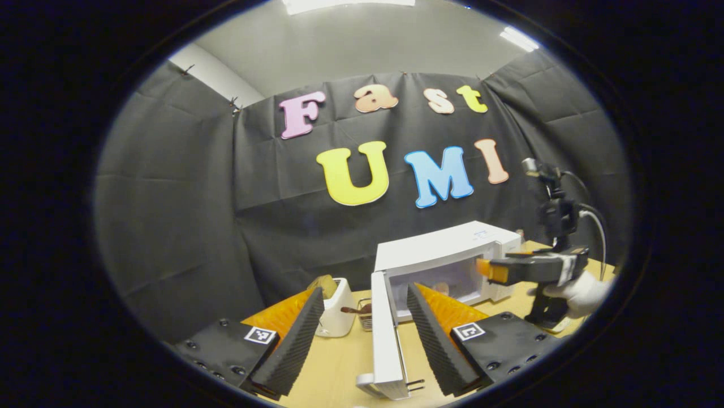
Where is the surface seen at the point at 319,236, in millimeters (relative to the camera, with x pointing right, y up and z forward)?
(-194, -155, 819)

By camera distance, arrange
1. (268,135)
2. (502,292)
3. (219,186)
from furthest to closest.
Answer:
(268,135) > (219,186) > (502,292)

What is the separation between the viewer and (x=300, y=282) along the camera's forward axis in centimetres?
79.8

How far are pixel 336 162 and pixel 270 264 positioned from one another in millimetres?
665

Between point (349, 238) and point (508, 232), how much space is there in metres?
0.66

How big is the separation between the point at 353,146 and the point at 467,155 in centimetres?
65.9

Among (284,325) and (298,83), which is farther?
(298,83)

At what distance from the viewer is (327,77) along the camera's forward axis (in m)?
1.79

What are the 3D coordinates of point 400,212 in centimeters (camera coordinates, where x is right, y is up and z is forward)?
(18.9, -2.7, 86.3)

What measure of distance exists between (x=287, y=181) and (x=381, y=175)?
470mm

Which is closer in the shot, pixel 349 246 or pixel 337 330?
pixel 337 330

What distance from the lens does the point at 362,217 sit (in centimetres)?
84.8

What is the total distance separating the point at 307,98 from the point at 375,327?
1.29 metres

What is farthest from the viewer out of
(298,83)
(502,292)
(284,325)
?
(298,83)

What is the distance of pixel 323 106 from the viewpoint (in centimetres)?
92.6

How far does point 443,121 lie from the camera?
2.953ft

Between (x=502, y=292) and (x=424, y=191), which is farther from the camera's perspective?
(x=424, y=191)

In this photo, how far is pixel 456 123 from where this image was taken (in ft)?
2.94

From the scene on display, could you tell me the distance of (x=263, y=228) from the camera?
78.8 cm

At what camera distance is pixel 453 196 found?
0.88 meters

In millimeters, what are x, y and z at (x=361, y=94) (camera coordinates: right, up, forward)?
(3, 807, 933)

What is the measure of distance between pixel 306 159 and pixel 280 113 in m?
0.45

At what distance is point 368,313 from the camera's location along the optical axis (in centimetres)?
47.6
